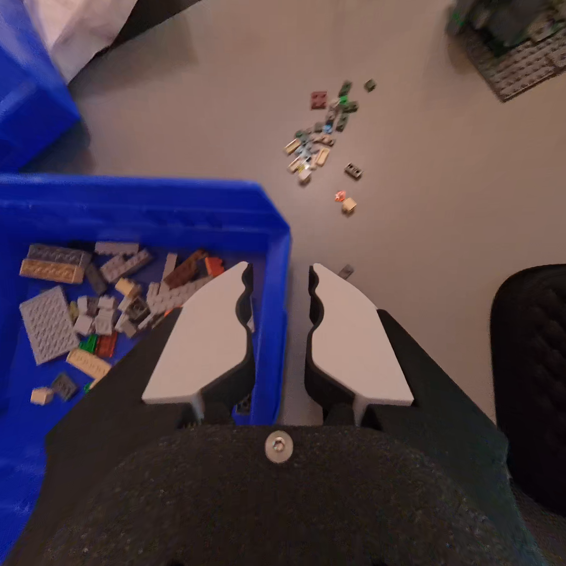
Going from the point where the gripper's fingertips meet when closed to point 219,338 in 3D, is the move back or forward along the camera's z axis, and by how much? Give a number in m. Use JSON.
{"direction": "back", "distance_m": 0.065}

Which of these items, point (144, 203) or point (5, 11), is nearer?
point (144, 203)

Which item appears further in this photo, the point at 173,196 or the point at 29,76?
the point at 29,76

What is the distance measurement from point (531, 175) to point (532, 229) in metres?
0.05

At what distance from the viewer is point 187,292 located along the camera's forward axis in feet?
0.73

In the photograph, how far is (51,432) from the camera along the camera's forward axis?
0.456 feet

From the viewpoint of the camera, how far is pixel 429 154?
22.4 centimetres

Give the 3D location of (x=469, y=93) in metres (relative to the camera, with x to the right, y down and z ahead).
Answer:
(0.177, -0.180, 0.226)

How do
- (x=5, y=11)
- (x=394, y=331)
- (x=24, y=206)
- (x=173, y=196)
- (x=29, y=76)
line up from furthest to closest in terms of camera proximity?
(x=5, y=11) → (x=29, y=76) → (x=24, y=206) → (x=173, y=196) → (x=394, y=331)

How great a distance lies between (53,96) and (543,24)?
1.510 feet

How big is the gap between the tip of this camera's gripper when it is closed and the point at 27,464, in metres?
0.25

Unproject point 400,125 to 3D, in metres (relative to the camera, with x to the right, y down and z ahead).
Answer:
(0.114, -0.153, 0.231)

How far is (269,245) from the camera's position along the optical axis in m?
0.18

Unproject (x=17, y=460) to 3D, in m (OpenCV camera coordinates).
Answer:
(-0.209, 0.141, 0.188)

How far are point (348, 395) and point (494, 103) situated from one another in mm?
311

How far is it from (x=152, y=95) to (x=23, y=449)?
0.37 metres

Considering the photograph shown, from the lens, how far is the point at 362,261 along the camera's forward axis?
220 mm

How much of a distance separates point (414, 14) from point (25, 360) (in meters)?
0.53

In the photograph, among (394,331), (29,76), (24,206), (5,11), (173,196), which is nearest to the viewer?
(394,331)

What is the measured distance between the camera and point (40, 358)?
238 millimetres

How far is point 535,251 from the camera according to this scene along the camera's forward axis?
0.20 meters

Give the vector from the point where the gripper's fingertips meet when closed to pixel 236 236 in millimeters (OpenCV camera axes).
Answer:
(-37, -29, 55)

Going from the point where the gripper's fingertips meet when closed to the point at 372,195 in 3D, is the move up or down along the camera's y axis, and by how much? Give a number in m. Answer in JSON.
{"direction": "up", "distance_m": 0.074}

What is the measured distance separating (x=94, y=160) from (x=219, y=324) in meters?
0.31

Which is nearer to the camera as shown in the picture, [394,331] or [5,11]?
[394,331]

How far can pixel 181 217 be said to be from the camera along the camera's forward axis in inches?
6.92

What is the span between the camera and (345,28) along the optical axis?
0.25 metres
